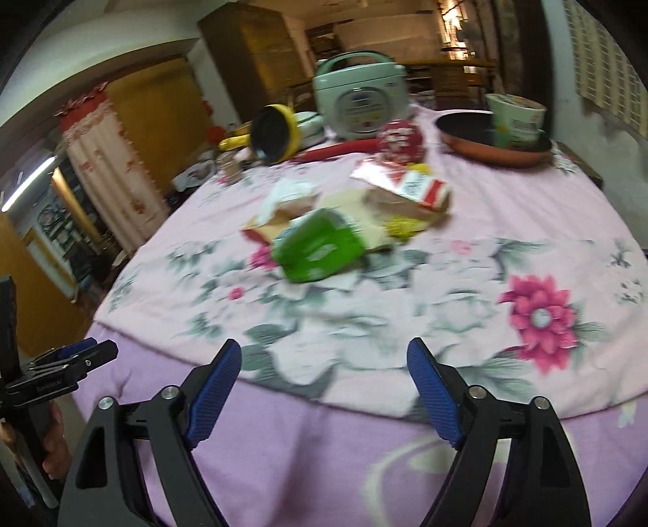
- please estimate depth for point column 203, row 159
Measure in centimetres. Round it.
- 175 centimetres
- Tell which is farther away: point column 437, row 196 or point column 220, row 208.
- point column 220, row 208
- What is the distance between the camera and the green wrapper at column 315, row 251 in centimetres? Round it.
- 23 centimetres
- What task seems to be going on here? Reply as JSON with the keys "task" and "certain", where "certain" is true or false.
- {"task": "possibly picking up or tidying items on a cluttered table", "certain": false}
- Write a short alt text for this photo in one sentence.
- A two-jawed gripper faces a cluttered table covered with a floral cloth in a home.
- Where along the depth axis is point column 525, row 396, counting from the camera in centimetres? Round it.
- 12 centimetres
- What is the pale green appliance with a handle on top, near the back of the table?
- It looks like a rice cooker
